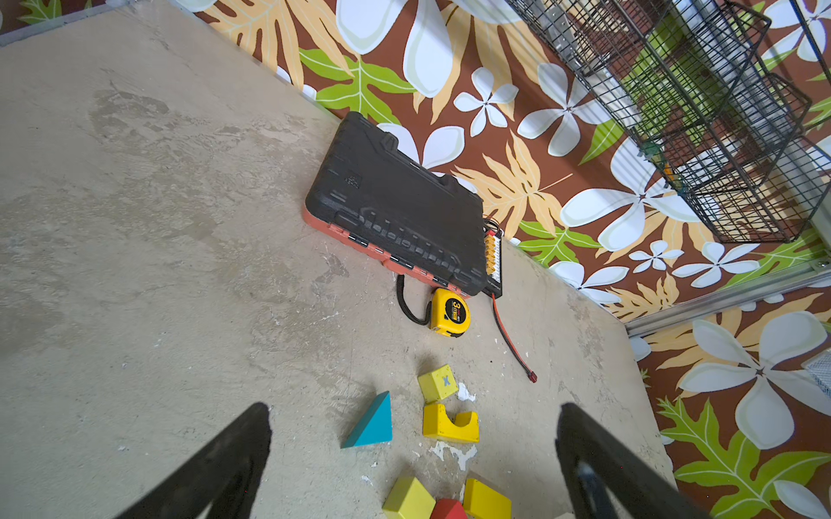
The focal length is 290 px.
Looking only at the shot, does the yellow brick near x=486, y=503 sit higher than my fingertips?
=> no
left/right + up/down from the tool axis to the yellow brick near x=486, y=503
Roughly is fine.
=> 80mm right, 273mm down
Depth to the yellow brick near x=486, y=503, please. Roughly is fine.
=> 311mm
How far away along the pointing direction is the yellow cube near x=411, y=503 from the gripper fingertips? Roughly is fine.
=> 76mm
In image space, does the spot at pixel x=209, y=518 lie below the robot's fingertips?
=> yes
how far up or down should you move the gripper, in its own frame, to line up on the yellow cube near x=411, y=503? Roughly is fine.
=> 208mm down
